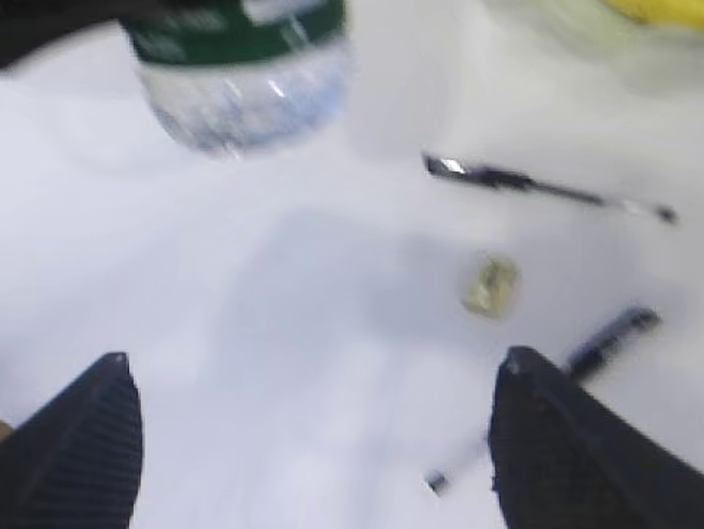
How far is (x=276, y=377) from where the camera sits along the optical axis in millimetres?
423

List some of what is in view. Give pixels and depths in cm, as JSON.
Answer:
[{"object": "desk", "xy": [288, 278], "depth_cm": 45.1}]

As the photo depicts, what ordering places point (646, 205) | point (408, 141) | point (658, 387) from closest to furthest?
point (658, 387), point (646, 205), point (408, 141)

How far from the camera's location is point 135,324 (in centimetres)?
45.6

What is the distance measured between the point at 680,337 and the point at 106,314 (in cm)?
34.2

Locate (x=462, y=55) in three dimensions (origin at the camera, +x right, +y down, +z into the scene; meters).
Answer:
(0.079, -0.149, 0.506)

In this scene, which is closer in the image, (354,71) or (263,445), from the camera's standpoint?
(263,445)

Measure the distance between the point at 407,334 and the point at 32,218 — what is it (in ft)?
0.955

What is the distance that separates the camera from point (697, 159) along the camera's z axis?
439mm

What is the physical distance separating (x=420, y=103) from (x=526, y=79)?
7.3 cm

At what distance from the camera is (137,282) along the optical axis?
46.9cm

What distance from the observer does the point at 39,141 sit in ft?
1.793

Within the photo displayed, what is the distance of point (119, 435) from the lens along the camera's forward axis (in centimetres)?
10.7

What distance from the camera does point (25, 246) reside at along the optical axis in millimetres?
502

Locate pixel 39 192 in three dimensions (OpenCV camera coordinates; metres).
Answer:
(-0.234, -0.054, 0.523)

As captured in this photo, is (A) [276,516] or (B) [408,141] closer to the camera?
(A) [276,516]

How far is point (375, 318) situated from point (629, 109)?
0.696 ft

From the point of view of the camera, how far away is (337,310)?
43.5 cm
